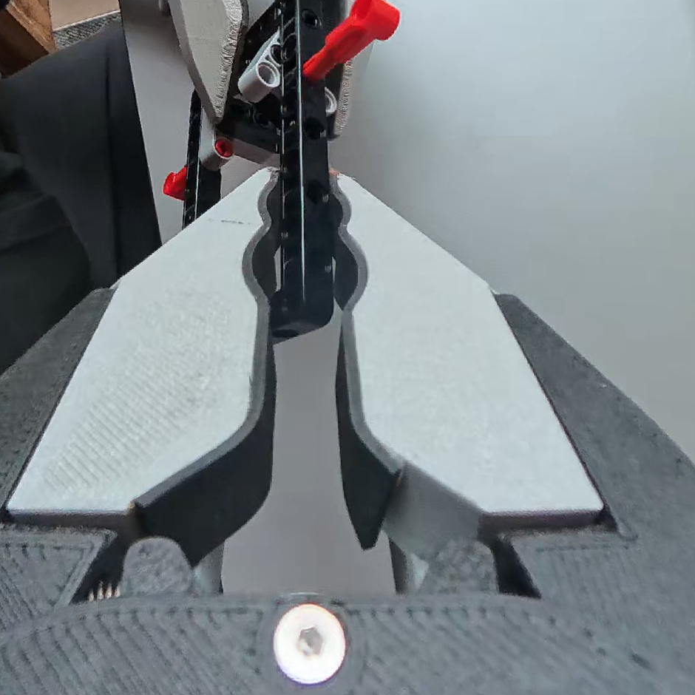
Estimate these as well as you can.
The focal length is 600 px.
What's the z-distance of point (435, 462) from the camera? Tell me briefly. Point (435, 462) appears at a camera distance of 7.4 centimetres.
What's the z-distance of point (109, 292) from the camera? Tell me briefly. Point (109, 292) appears at a camera distance of 9.3 centimetres.
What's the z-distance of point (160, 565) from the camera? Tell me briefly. Point (160, 565) appears at a camera distance of 6.2 centimetres.
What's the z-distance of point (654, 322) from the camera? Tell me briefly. Point (654, 322) appears at a camera distance of 24.0 centimetres.
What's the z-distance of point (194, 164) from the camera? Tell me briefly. Point (194, 164) appears at a camera distance of 16.3 centimetres.
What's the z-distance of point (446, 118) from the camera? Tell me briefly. Point (446, 118) appears at a camera distance of 25.3 centimetres.
